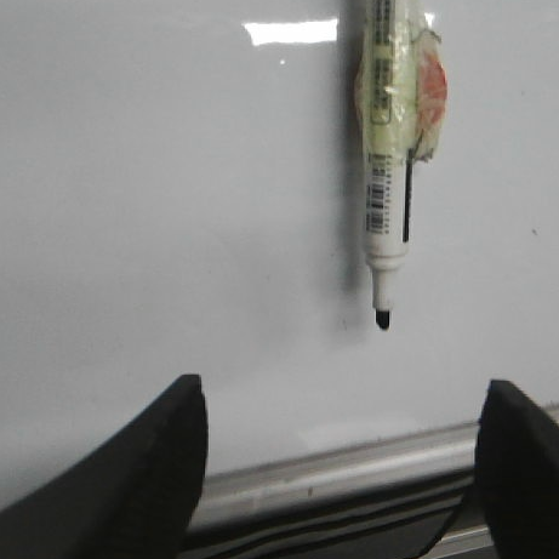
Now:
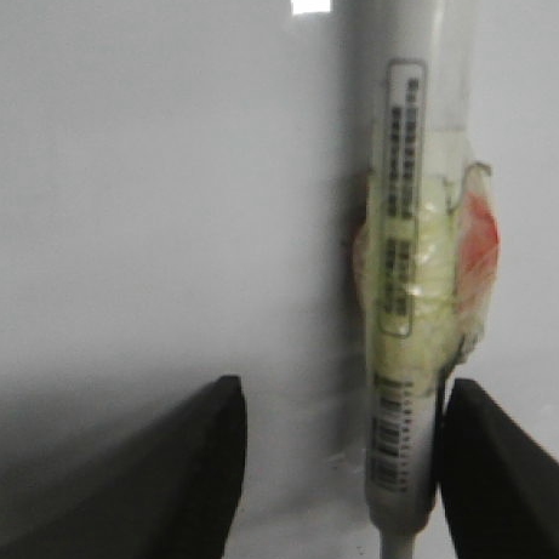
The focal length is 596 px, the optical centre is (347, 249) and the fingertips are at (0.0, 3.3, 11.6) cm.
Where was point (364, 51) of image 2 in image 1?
out of view
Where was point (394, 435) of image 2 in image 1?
[380, 193]
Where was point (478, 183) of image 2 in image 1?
[432, 44]
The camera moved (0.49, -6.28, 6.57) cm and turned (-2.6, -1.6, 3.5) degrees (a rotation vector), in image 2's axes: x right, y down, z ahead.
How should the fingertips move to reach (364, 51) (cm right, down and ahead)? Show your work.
Match in image 1: out of view, so can't triangulate
Depth ≈ 10.5 cm
Right of the camera = (x − centre x) × depth ÷ focal length = (364 − 347) × 10.5 ÷ 596 = 0.3 cm
Down from the camera = (y − centre y) × depth ÷ focal length = (51 − 249) × 10.5 ÷ 596 = -3.5 cm
From the fingertips = (right, down, depth) − fingertips = (0.3, -3.5, 10.5) − (0.0, 3.3, 11.6) = (0.3, -6.8, -1.1) cm
Would closing now pinch that exact spot? no
